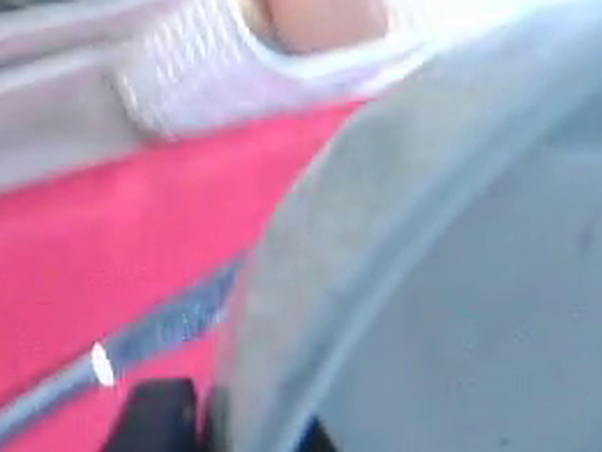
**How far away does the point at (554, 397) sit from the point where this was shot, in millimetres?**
About 169 millimetres.

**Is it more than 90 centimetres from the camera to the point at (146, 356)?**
No.

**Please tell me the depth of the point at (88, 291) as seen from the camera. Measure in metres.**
About 0.378 metres.

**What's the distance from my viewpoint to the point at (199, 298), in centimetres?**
About 40.7 centimetres.

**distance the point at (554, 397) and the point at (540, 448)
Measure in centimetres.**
About 0.8 centimetres.

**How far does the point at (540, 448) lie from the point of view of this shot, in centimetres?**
About 17.1 centimetres.

